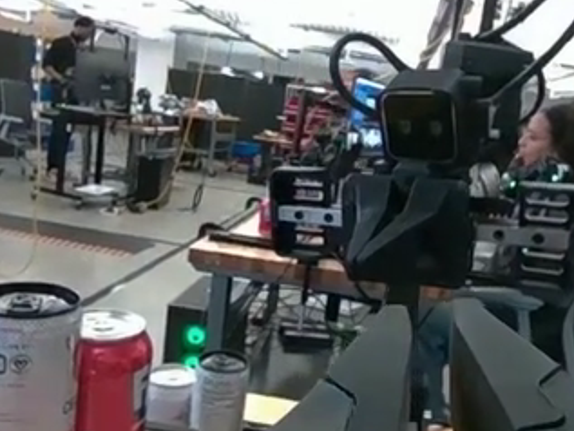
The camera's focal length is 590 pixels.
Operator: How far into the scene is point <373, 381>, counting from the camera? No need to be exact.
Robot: 7 centimeters or so.
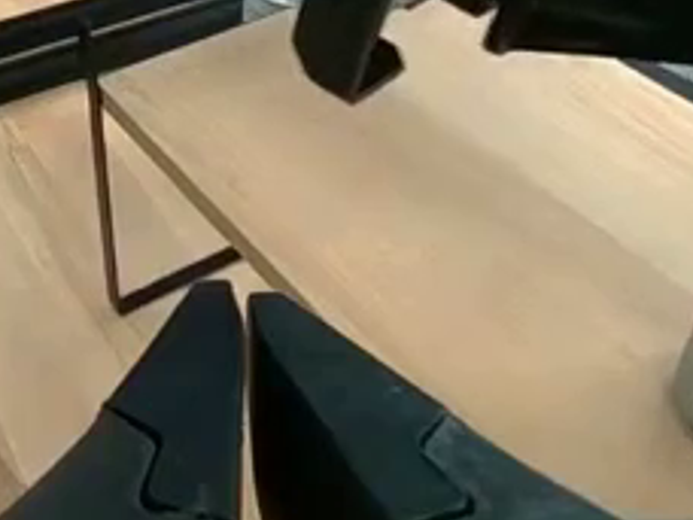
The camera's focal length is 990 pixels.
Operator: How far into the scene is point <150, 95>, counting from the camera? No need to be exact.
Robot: 41 centimeters or so.
